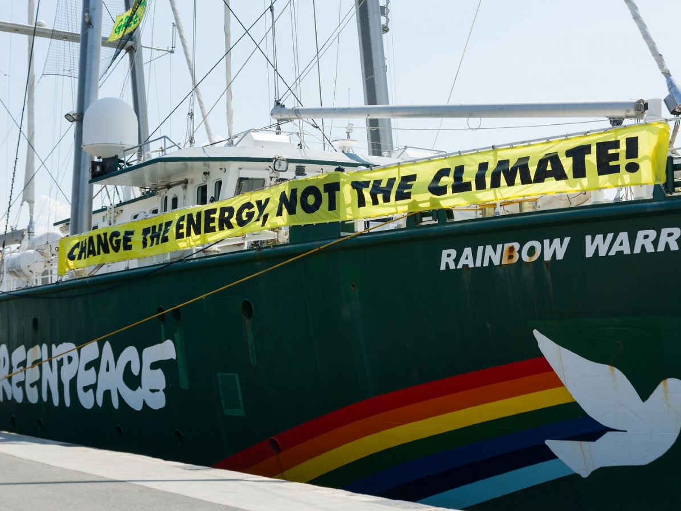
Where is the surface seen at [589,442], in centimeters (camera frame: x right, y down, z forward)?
(217, 163, 709)

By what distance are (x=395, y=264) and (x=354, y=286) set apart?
0.56m

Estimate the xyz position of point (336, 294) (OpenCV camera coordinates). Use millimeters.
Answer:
(-46, 421, 8836)

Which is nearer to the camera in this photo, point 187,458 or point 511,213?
point 511,213

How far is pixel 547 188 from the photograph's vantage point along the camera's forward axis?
756 cm

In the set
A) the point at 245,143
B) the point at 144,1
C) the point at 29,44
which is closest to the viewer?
the point at 245,143

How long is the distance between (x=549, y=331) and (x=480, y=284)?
0.80 meters

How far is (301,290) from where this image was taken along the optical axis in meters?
9.18

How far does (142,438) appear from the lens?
37.7ft

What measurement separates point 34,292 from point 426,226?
8.59 m

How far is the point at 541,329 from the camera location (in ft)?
24.4

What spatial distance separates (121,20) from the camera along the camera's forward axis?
20899 millimetres

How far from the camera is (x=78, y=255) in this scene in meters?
13.2

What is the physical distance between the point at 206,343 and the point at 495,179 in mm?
4384

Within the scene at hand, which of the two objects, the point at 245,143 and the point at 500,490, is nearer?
the point at 500,490

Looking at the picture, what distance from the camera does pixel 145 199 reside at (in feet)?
48.0

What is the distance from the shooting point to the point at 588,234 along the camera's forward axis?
7208 millimetres

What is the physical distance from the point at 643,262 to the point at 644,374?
96 centimetres

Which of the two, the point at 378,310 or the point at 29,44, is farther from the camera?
the point at 29,44

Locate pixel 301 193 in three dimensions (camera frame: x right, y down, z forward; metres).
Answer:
(-0.45, -0.71, 9.39)

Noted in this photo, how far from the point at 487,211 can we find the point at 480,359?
1.72 metres

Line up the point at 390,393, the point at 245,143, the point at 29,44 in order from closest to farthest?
the point at 390,393
the point at 245,143
the point at 29,44

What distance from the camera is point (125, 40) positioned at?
65.4 ft
